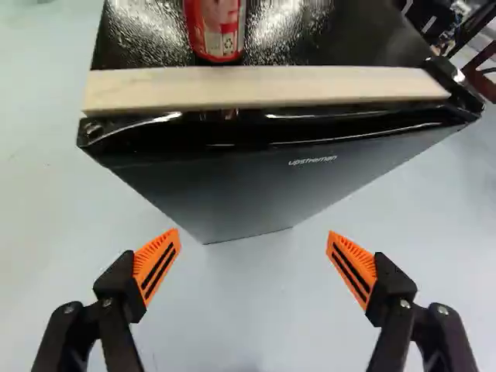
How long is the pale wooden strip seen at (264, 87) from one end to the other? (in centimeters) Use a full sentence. The overall length of the pale wooden strip seen at (264, 87) works out to 42.5 centimeters.
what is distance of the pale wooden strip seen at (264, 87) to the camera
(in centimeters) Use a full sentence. The range from the camera to the pale wooden strip seen at (264, 87) is 20.0 centimeters.
